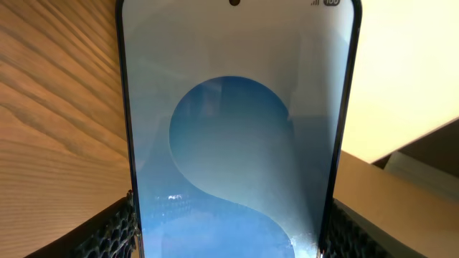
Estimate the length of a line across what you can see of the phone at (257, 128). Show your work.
Actual size ≈ 7.4 cm
Edge pixels: (127, 128), (343, 128)
Size in pixels = 343 - 127 = 216 px
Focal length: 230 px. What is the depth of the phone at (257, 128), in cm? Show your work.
Depth = focal length * actual size / size in pixels = 230 * 7.4 / 216 = 7.9 cm
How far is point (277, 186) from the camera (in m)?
0.085
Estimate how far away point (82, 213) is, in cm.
26.3
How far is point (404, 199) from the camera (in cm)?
74.3
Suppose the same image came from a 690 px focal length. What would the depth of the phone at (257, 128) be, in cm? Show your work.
Depth = focal length * actual size / size in pixels = 690 * 7.4 / 216 = 23.6 cm
